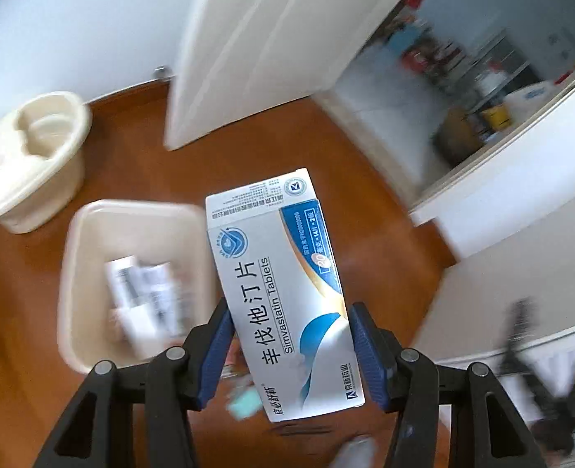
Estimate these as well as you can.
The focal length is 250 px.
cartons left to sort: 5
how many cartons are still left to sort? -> There are 5 cartons left to sort.
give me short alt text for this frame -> Gripper holding a white and blue carton above a brown floor
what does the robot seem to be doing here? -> It seems to be picking up a small printed carton and moving it, maybe to a bin.
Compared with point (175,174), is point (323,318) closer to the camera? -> yep
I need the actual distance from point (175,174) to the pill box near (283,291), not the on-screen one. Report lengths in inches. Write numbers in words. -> twenty-seven inches
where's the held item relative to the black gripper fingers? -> between the two fingers
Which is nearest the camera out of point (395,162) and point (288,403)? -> point (288,403)
